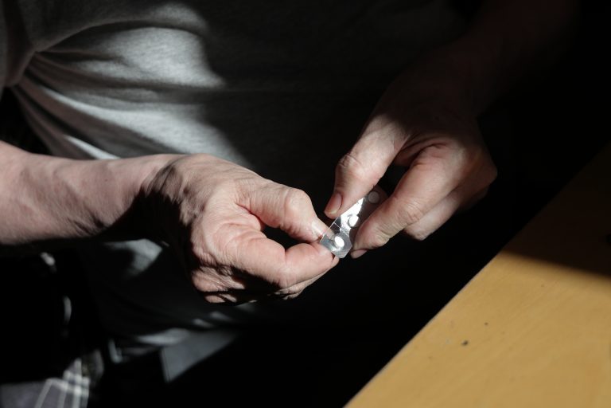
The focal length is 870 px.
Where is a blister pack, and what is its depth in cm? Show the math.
Location: (351, 223)
Edge pixels: (328, 249), (380, 188)
Size in the image = sqrt((380 - 328)**2 + (249 - 188)**2) = 80 px
True size ~ 4.8 cm
Distance = focal length * true size / size in the image = 870 * 4.8 / 80 = 52.2 cm
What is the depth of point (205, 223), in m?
0.483
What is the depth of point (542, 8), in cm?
61.6
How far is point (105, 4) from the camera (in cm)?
53.3
